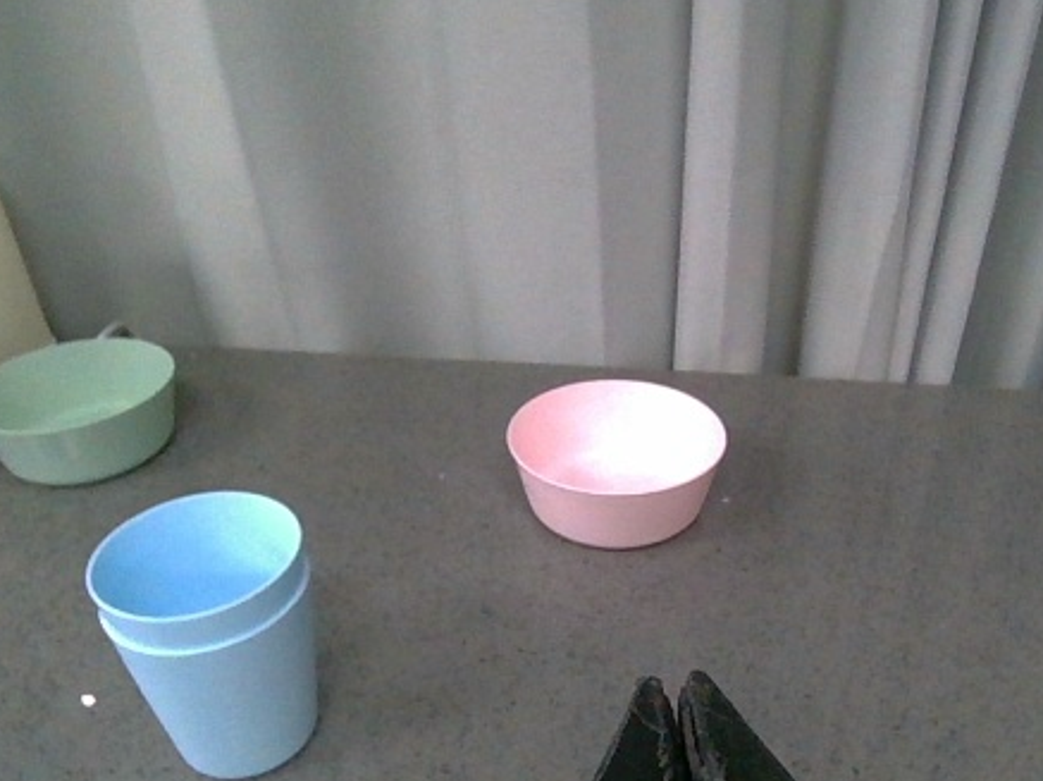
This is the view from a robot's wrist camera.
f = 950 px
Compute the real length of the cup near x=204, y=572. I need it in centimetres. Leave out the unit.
11.6
